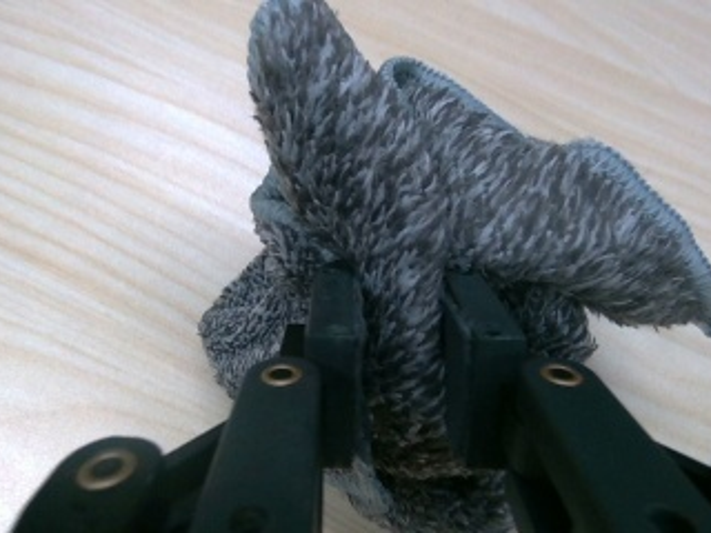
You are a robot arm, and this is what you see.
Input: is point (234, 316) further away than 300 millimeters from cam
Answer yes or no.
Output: no
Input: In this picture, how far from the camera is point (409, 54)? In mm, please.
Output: 202 millimeters
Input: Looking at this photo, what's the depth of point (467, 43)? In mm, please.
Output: 209 millimeters
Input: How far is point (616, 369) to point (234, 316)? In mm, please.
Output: 123 millimeters
